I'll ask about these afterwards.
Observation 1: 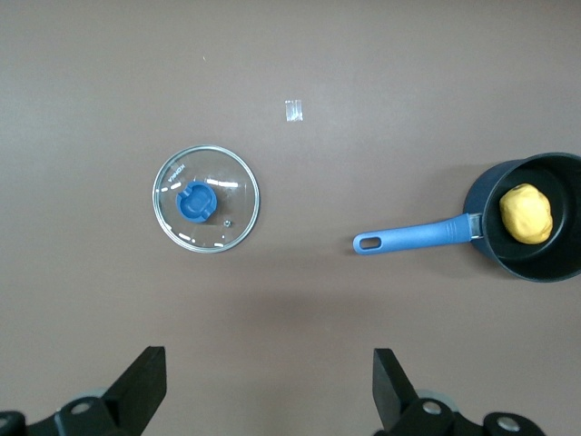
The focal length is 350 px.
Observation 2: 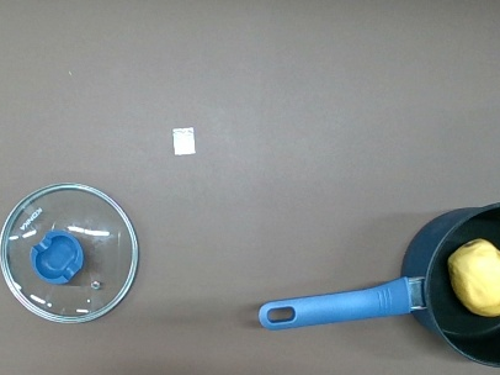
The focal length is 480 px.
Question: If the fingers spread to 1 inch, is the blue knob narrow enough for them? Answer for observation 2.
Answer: No.

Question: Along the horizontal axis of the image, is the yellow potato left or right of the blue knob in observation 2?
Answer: right

